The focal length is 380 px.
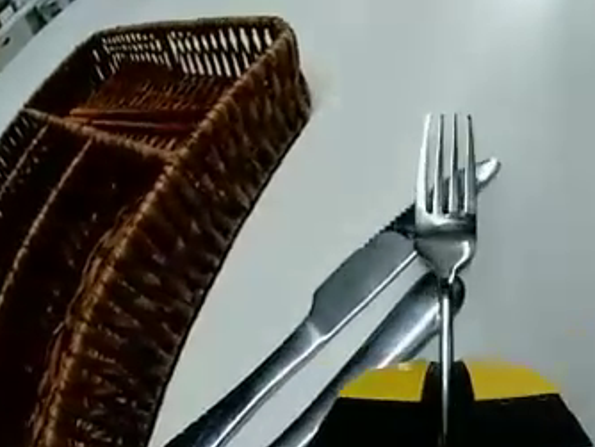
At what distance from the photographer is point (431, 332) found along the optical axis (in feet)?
0.419

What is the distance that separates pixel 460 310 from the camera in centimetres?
12.8

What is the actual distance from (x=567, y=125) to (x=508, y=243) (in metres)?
0.085

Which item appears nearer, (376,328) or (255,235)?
(376,328)

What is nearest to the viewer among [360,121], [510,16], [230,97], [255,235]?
[230,97]

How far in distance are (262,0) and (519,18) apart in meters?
0.242

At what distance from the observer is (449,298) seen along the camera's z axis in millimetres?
126

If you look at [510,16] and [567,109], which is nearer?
[567,109]

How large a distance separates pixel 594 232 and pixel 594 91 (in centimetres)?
10.7

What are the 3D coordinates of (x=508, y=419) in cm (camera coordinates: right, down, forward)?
(4.5, 4.7, 6.9)

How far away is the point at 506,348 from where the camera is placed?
115mm

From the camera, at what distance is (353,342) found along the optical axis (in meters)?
0.134

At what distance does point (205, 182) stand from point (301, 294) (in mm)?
60

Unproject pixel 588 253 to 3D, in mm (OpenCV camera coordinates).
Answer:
(117, 15, 120)

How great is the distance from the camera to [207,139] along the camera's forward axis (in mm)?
147

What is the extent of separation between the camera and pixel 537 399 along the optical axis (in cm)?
7.2

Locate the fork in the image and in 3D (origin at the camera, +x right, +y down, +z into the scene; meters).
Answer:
(444, 211), at (0.059, -0.005, 0.143)

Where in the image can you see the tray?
(95, 300)

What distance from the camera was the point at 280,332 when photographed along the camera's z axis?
145 mm

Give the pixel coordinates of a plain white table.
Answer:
[522,66]
